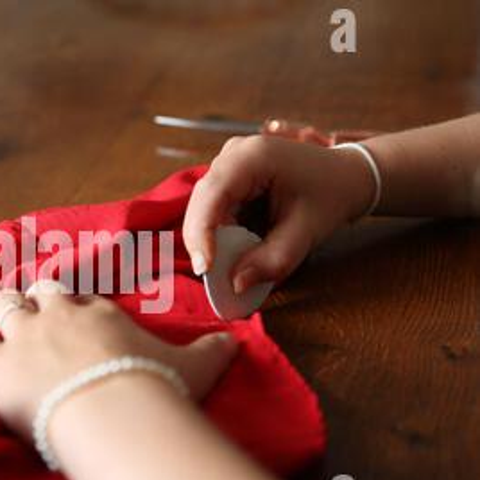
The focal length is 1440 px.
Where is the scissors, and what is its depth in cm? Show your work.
Position in the image: (269, 129)
Edges: (153, 119), (377, 135)
Size in pixels = sqrt((377 - 153)^2 + (135 - 119)^2) = 225 px
Real size ≈ 14.7 cm
Depth = focal length * real size / size in pixels = 1440 * 14.7 / 225 = 94.1 cm
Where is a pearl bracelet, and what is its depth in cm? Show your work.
Position in the image: (88, 380)
Edges: (33, 428), (156, 360)
Size in pixels = sqrt((156 - 33)^2 + (428 - 360)^2) = 141 px
Real size ≈ 6.0 cm
Depth = focal length * real size / size in pixels = 1440 * 6.0 / 141 = 61.3 cm
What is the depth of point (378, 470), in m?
0.638
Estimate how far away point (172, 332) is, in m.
0.700
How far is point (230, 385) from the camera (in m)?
0.660
